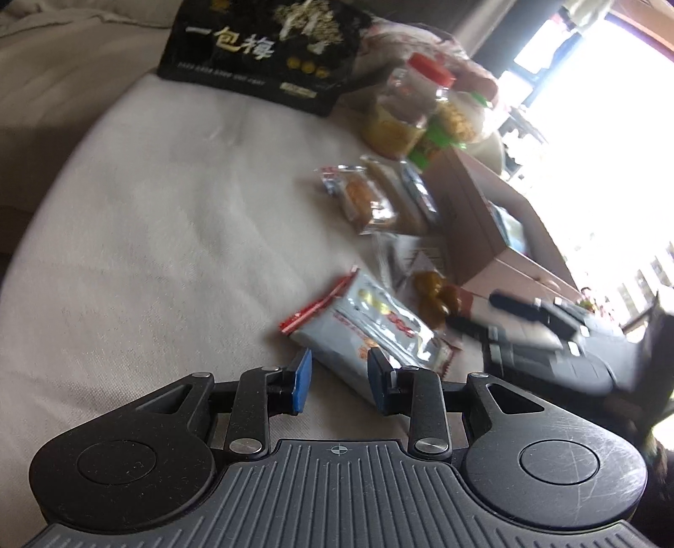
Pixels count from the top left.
<question>From the camera, how far is the spot at pixel <461, 271>?</question>
<answer>30.6cm</answer>
<question>What's the as-the-crow-flies distance from the small cake packet near <362, 198> to the spot at pixel <180, 334>?</question>
<answer>19.1cm</answer>
<question>What is the Euclidean distance between the spot at pixel <272, 156> and the beige cushion near <148, 219>?</question>
<answer>14.5cm</answer>
<question>Out of the green-lidded jar near <455, 122> and the beige cushion near <148, 219>, which one is the farther away?</question>
<answer>The green-lidded jar</answer>
<question>For the red-lidded jar near <405, 110> and the open cardboard box near <497, 228>, whose distance to the camera is larger?</question>
<answer>The red-lidded jar</answer>
<question>How much distance separates the camera from the small cake packet near <362, 198>?</question>
<answer>27.5cm</answer>
<question>How long would a straight line from the green-lidded jar near <455, 122> to the open cardboard box near <497, 228> be?</question>
<answer>21.0cm</answer>
<question>Need depth of the spot at pixel <272, 156> from the camera.</question>
<answer>28.3cm</answer>
